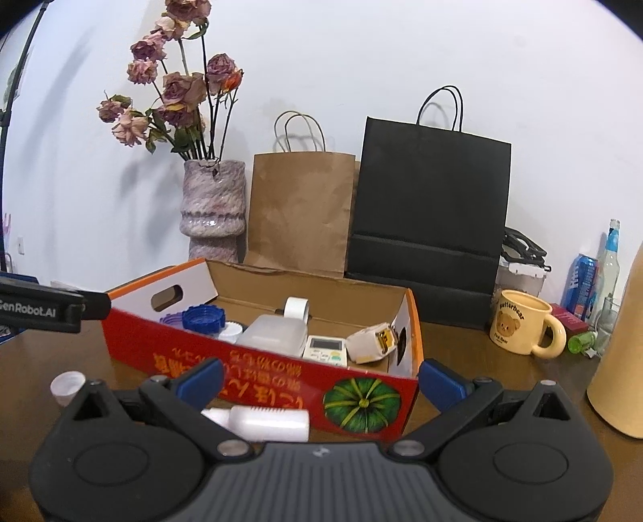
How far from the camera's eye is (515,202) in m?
0.504

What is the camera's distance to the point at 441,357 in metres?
0.374

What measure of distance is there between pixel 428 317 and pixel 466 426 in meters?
0.445

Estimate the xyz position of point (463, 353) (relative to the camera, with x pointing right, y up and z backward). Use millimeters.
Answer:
(203, -91, -390)

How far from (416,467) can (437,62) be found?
67.6cm

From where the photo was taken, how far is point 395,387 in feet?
0.668

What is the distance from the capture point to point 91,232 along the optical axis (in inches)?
29.23

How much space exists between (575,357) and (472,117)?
0.497 metres

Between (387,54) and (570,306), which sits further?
(570,306)

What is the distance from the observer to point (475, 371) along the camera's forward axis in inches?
13.47

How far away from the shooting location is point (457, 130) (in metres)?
0.491

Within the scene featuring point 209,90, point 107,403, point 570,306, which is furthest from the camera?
point 570,306

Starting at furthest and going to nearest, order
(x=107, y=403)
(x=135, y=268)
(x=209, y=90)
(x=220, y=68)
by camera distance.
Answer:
1. (x=135, y=268)
2. (x=209, y=90)
3. (x=220, y=68)
4. (x=107, y=403)

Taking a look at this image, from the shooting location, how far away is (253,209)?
1.882 feet

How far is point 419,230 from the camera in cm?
45.8

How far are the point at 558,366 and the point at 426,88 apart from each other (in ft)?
1.836

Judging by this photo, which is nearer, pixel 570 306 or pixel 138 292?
pixel 138 292

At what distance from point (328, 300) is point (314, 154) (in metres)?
0.272

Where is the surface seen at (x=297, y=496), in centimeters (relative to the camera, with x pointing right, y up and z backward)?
(-0.4, -3.6, -4.2)

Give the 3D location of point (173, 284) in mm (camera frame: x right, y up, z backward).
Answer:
(-212, 8, -387)

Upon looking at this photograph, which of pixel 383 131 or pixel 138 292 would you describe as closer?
pixel 138 292

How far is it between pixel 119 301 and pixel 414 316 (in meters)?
0.336

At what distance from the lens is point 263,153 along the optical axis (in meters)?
0.544
